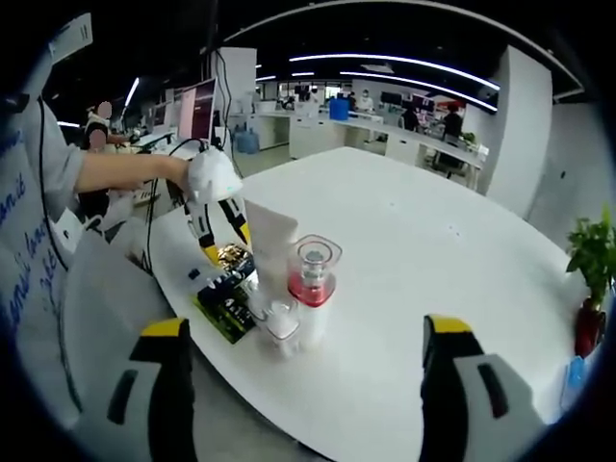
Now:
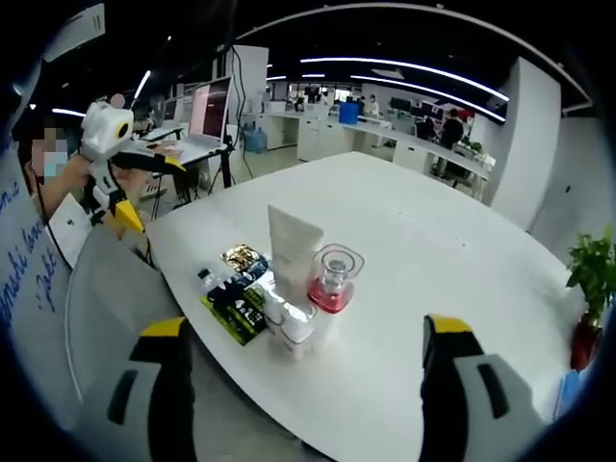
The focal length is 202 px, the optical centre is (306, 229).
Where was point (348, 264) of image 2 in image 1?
[326, 254]
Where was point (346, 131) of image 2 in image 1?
[338, 127]
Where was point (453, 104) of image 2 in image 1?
[444, 95]
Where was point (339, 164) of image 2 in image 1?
[329, 159]
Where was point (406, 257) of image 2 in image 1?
[398, 249]
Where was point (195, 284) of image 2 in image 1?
[186, 285]
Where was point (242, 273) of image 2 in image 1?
[231, 272]
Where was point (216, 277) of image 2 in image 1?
[205, 277]
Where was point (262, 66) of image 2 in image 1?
[251, 67]
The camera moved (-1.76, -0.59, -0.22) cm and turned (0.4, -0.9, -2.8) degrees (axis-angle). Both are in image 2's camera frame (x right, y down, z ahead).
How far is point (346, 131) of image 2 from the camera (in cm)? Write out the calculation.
Match in image 1: (338, 127)
Lens distortion: too large to triangulate
Estimated depth ≈ 251.3 cm
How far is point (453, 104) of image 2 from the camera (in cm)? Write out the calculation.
Match in image 1: (444, 95)
Lens distortion: too large to triangulate
Estimated depth ≈ 345.4 cm
